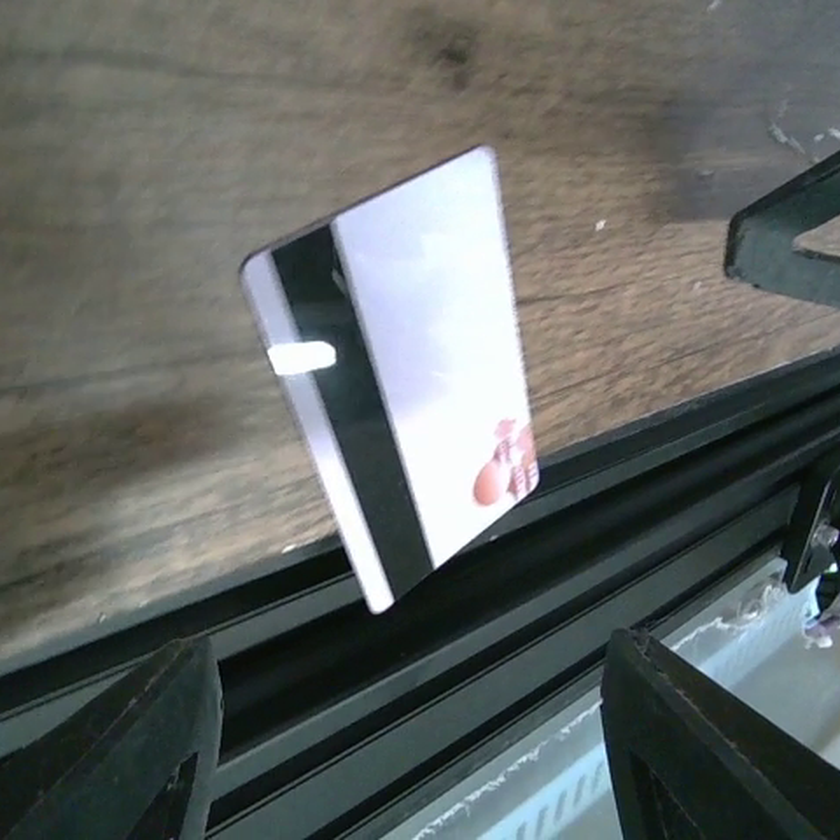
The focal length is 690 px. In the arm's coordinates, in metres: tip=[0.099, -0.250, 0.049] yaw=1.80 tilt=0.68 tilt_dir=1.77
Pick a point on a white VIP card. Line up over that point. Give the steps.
White VIP card: pixel (384, 307)
Spot straight below the gripper: (262, 536)
Gap right in the image: about 0.028 m
Gap up in the image: about 0.038 m
Image right, in the arm's axes = (cos(yaw), sin(yaw)) = (cos(1.80), sin(1.80)) = (-0.227, 0.974)
Image up, in the arm's axes = (-sin(yaw), cos(yaw)) = (-0.974, -0.227)
Move = gap right * image right + gap up * image up = 0.028 * (-0.227, 0.974) + 0.038 * (-0.974, -0.227) = (-0.043, 0.019) m
New position = tip + move = (0.099, -0.250) + (-0.043, 0.019) = (0.056, -0.231) m
Distance to move = sqrt((-0.043)^2 + 0.019^2) = 0.047 m
Lined up before the move (within 0.02 m)? 0.047 >= 0.02, so no
